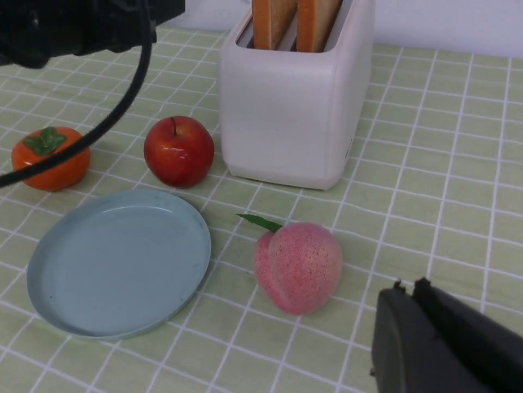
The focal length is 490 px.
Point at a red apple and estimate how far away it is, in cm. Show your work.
Pixel: (179, 143)
Edge pixels: (146, 135), (210, 167)
Apparent size = √((210 − 146)² + (167 − 135)²) = 72 px
Actual size ≈ 8.0 cm
Distance = focal length × actual size / apparent size = 490 × 8.0 / 72 = 54.4 cm
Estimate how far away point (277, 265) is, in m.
0.414
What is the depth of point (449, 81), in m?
0.659
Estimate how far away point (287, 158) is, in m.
0.504
